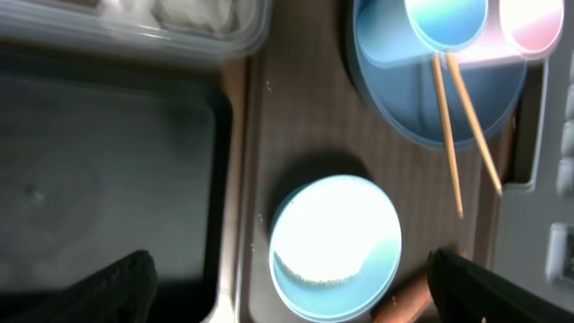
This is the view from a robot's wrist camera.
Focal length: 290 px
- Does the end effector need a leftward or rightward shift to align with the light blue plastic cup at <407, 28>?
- right
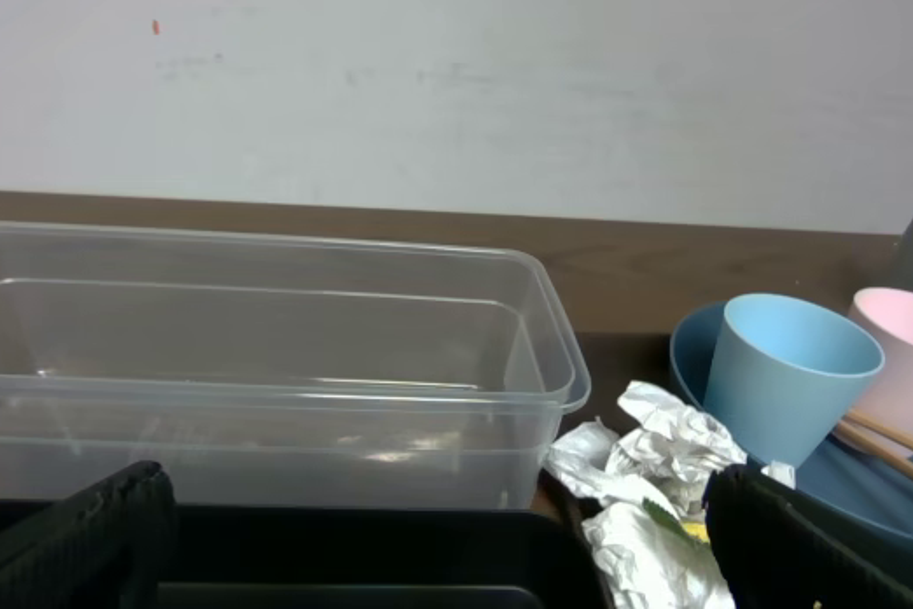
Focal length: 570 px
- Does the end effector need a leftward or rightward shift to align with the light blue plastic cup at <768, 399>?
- right
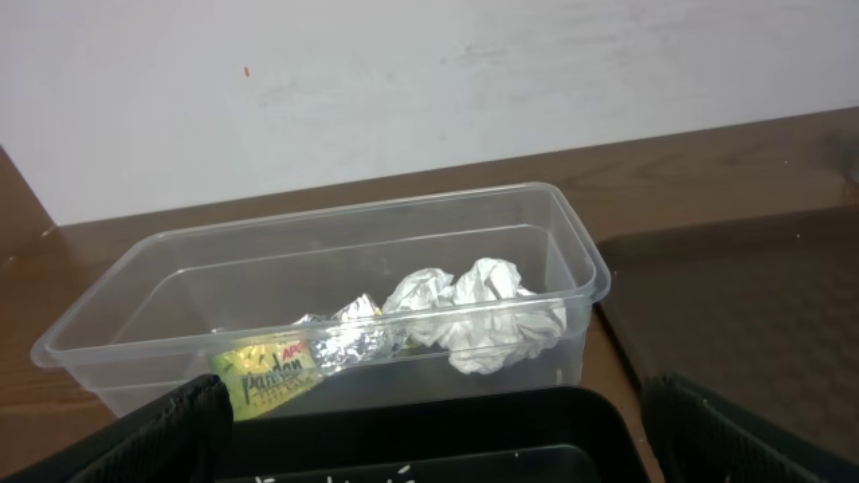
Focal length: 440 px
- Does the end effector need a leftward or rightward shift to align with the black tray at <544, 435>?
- right
